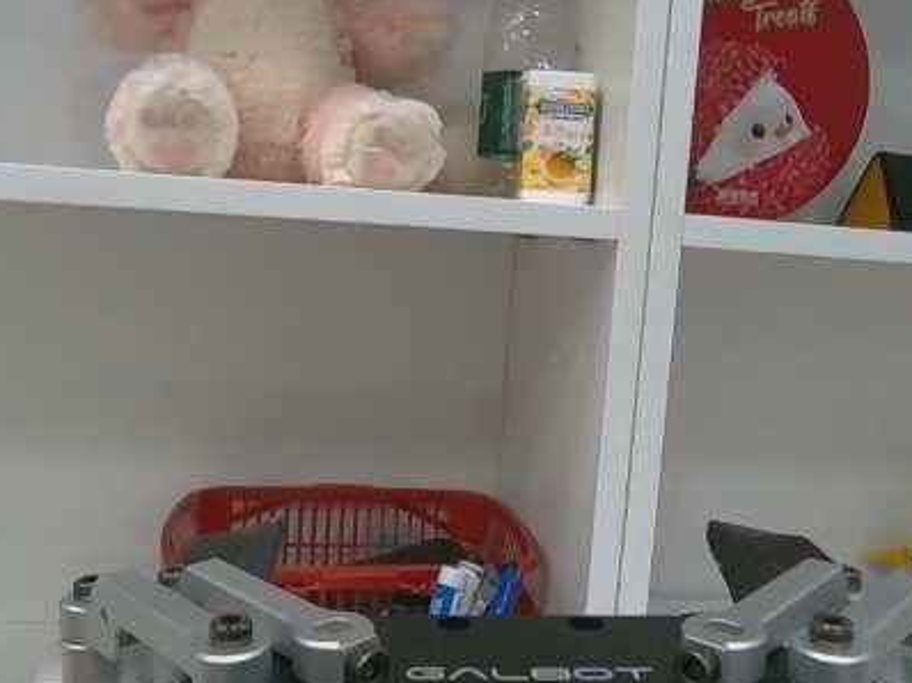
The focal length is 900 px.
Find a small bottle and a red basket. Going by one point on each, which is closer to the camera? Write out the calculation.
Small bottle: pixel (528, 37), depth ≈ 56.9 cm
Red basket: pixel (340, 526), depth ≈ 72.2 cm
Comparison: 56.9 < 72.2
Closer: small bottle
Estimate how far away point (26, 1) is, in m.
0.646
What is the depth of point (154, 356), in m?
0.692
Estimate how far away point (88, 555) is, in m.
0.701
